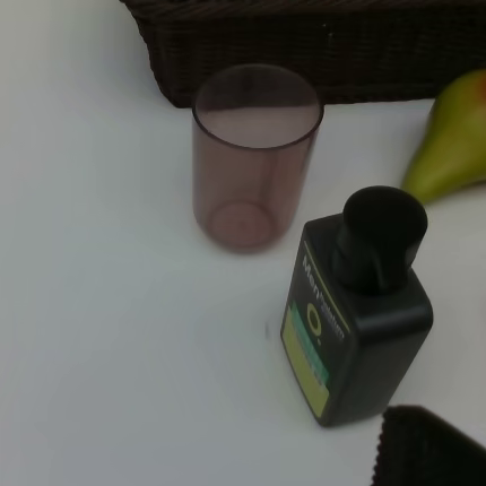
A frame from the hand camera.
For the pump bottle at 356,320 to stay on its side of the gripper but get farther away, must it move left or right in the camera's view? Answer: Right
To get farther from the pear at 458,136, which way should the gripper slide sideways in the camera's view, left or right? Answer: Left
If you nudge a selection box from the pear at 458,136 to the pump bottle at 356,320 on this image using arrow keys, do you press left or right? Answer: Left
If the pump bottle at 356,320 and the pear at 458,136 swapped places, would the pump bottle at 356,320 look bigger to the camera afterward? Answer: No
